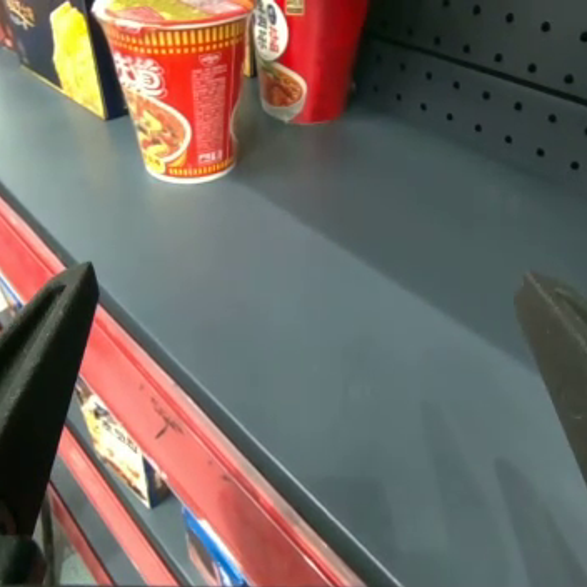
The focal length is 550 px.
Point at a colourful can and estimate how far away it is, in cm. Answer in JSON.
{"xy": [309, 30], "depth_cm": 42.8}
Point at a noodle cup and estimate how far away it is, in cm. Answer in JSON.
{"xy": [179, 39], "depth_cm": 33.8}
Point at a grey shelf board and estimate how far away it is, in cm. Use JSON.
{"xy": [312, 277], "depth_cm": 32.5}
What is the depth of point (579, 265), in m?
0.34
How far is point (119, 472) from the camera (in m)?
0.69
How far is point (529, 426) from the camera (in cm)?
25.3
